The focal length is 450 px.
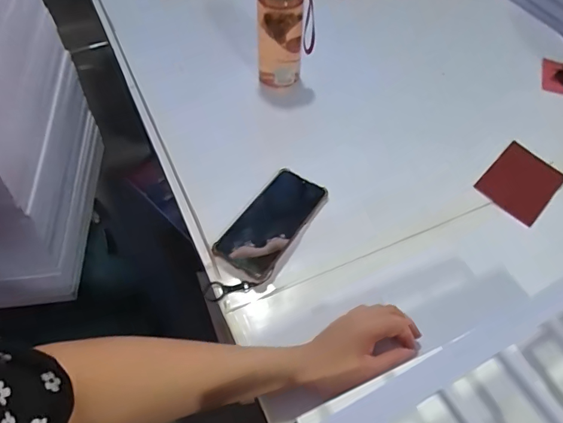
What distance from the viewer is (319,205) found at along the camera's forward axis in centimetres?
61.9

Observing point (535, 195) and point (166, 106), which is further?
point (166, 106)

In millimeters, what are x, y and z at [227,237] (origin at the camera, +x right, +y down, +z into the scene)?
(-68, 33, 572)

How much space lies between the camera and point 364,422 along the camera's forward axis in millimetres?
305

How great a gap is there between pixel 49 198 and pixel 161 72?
595 millimetres

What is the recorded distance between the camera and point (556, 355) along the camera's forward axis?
41.9 centimetres

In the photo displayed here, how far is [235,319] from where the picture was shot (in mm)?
532

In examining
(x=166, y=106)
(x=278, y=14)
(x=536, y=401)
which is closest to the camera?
(x=536, y=401)

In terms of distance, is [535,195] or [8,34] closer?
[535,195]

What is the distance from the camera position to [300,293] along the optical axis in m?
0.55

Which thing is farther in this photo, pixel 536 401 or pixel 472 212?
pixel 472 212

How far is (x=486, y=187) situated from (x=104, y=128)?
1401 millimetres

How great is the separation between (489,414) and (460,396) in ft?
0.09

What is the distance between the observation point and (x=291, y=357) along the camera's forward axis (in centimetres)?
44.5

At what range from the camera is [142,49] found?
3.659 feet

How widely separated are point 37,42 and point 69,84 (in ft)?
0.27

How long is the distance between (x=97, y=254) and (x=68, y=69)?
1.073ft

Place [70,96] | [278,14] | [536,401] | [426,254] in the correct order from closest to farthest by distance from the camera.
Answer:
[536,401] → [426,254] → [278,14] → [70,96]

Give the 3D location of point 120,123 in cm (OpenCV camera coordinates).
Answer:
(-56.9, -31.4, 163.7)

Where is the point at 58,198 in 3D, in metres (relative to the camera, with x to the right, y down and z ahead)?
(-0.347, -0.020, 0.727)

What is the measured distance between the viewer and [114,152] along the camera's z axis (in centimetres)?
174.5

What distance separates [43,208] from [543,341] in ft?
2.21

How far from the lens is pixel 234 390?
0.43m
